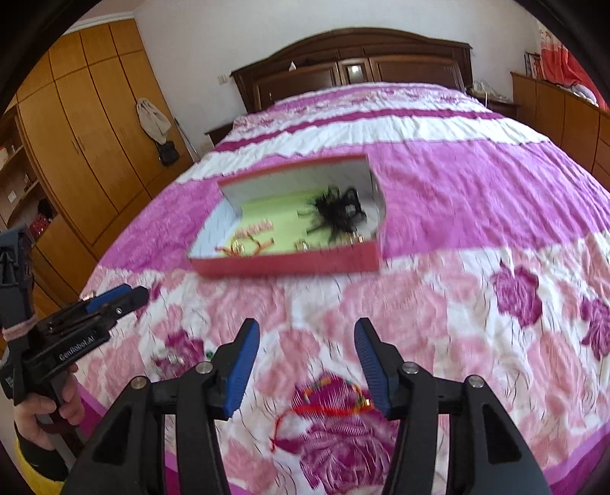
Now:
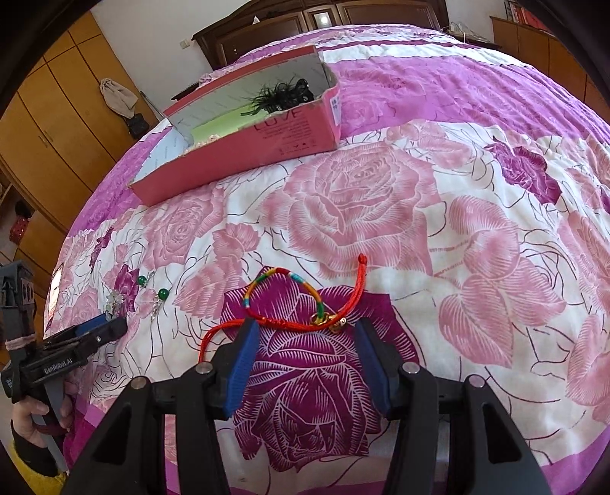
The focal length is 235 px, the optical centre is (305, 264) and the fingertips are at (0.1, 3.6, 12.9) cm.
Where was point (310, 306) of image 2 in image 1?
[354, 399]
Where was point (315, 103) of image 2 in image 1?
[370, 242]
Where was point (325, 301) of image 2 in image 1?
[363, 395]
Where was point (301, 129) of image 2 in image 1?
[355, 256]
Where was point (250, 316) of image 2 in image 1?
[314, 404]
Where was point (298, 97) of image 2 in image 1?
[348, 204]
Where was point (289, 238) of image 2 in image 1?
[343, 352]
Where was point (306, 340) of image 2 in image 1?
[348, 420]
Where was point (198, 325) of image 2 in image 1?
[272, 403]
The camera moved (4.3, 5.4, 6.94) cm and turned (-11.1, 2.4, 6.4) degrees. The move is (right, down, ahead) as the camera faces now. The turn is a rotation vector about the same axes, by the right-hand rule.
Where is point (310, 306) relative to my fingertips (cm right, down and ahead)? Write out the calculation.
In image 1: (354, 399)
Lens distortion: too large to triangulate
Depth by eye: about 12.1 cm
Right of the camera = (x - centre x) * depth / focal length = (310 - 305) * 12.1 / 235 = 0.3 cm
Down from the camera = (y - centre y) * depth / focal length = (306 - 264) * 12.1 / 235 = 2.2 cm
From the fingertips = (right, down, depth) - fingertips = (0.3, 2.2, 12.1) - (0.1, 3.6, 12.9) = (0.2, -1.4, -0.8) cm
Between the fingers? maybe
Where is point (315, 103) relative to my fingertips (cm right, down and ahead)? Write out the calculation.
In image 1: (370, 242)
Lens distortion: too large to triangulate
Depth by eye: about 15.5 cm
Right of the camera: about 0.7 cm
Down from the camera: about -12.9 cm
From the fingertips = (right, down, depth) - fingertips = (0.7, -12.9, 15.5) - (0.1, 3.6, 12.9) = (0.6, -16.5, 2.6) cm
Between the fingers? no
